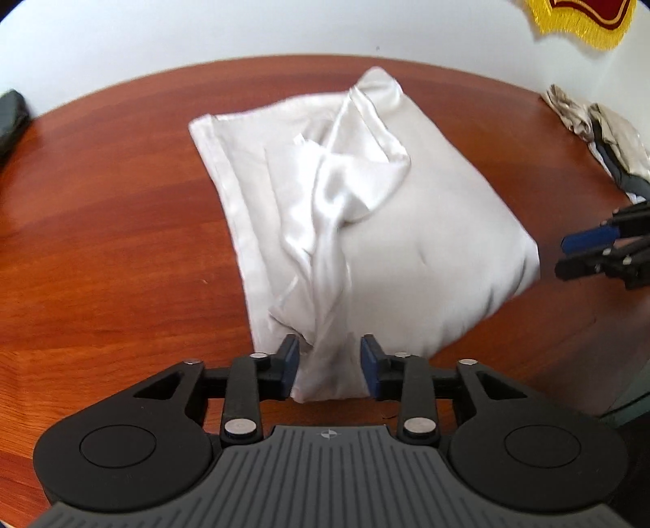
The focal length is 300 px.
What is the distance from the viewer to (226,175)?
0.262 metres

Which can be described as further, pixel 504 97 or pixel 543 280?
pixel 504 97

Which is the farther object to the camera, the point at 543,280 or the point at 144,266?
the point at 543,280

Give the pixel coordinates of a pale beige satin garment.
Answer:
[427, 243]

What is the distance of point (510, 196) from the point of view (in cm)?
31.6

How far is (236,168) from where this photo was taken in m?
0.270

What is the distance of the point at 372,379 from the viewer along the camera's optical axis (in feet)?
0.341

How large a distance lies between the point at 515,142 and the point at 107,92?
71.8cm

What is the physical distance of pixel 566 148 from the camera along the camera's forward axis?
450 mm

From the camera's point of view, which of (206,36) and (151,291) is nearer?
(151,291)

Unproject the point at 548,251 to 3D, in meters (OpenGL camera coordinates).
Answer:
(0.249, 0.020, -0.284)

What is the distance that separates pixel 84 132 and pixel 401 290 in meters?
0.486

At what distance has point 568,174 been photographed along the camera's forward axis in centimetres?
39.2

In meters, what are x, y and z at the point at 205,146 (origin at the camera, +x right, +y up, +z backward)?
(-0.132, 0.131, -0.287)

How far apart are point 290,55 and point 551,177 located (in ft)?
1.610

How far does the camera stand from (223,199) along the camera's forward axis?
0.247 meters

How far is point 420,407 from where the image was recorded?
0.223ft

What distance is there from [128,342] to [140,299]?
0.118 ft

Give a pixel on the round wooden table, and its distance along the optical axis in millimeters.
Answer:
(101, 243), 223 millimeters
